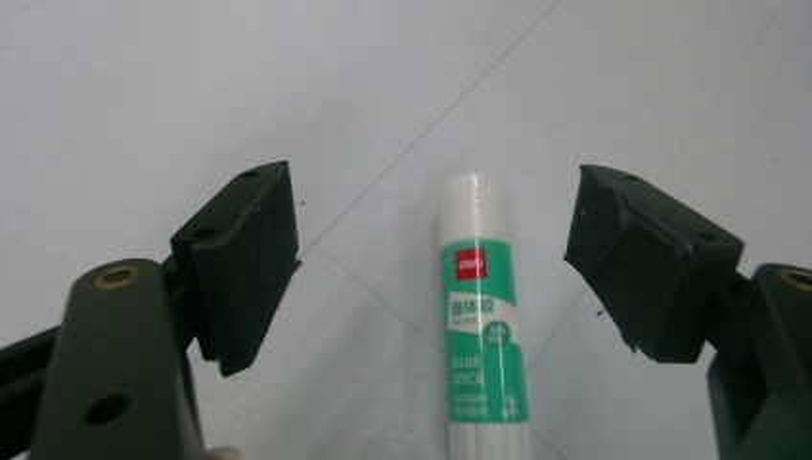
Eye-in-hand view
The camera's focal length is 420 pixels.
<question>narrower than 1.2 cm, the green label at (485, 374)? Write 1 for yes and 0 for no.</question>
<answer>0</answer>
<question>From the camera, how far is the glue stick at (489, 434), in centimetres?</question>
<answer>Looks like 11.9 cm.</answer>
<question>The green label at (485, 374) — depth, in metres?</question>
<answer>Around 0.124 m.</answer>
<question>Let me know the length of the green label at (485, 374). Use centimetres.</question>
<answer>I'd say 5.5 cm.</answer>
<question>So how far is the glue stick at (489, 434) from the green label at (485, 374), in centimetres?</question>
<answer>It's about 1.6 cm.</answer>
